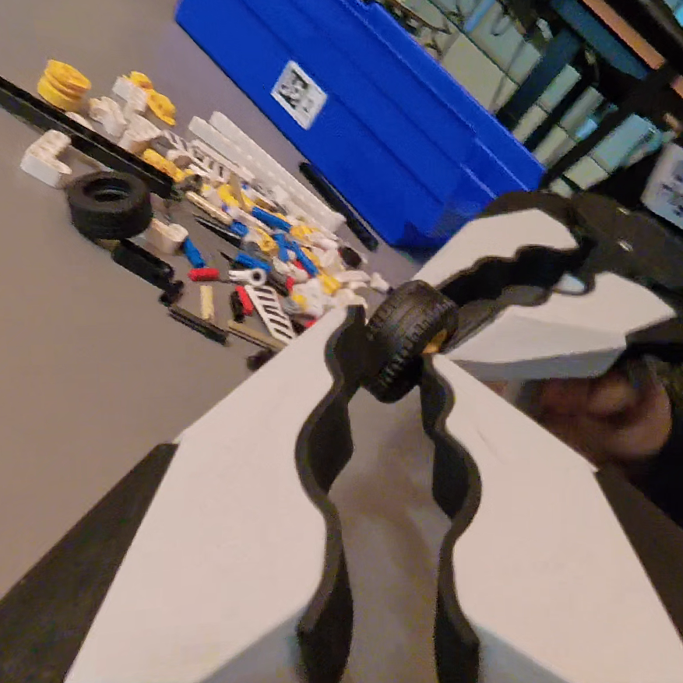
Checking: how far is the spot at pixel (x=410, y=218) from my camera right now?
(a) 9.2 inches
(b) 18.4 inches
b

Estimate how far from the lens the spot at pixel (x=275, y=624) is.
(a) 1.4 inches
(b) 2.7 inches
b

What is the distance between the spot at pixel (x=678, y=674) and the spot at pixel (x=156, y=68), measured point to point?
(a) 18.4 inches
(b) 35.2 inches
a

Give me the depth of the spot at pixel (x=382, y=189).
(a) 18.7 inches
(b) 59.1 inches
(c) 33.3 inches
a

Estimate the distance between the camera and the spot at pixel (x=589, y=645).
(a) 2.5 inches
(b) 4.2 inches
a

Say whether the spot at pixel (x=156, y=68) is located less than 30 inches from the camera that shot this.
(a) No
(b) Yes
b

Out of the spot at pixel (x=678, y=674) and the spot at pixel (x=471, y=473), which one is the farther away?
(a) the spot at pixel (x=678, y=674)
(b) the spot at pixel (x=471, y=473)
b

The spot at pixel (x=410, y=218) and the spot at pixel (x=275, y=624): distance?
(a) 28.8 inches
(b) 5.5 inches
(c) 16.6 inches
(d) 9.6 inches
c

